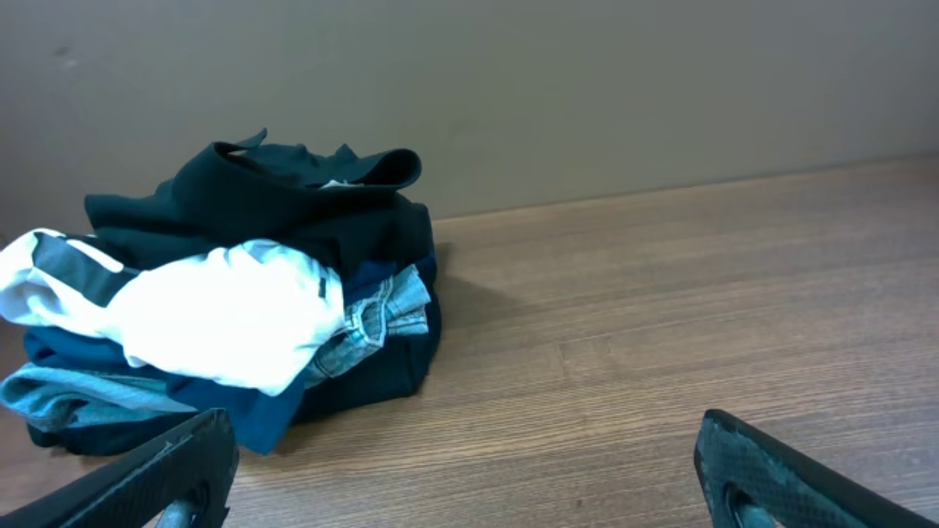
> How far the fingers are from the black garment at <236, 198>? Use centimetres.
25.5 cm
